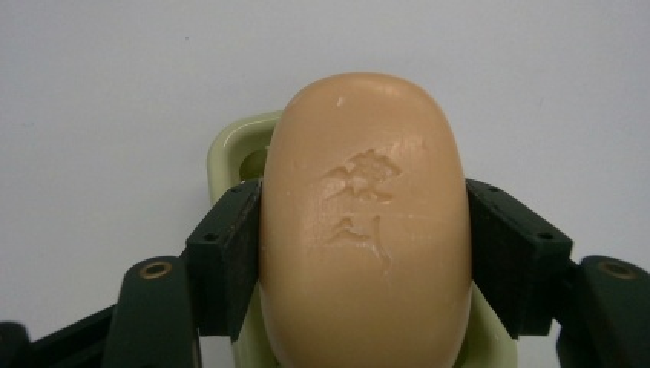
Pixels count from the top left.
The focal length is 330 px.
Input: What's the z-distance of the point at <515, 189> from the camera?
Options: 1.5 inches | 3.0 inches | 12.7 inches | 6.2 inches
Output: 6.2 inches
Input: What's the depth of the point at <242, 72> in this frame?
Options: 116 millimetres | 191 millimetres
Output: 191 millimetres
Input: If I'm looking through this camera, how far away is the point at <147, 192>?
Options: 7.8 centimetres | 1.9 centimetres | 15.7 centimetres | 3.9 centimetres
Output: 15.7 centimetres
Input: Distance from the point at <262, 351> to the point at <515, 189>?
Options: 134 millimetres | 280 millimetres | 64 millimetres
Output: 134 millimetres
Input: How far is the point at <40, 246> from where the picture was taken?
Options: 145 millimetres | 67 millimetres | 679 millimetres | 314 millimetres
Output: 145 millimetres
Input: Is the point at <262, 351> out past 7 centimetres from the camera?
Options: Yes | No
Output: Yes
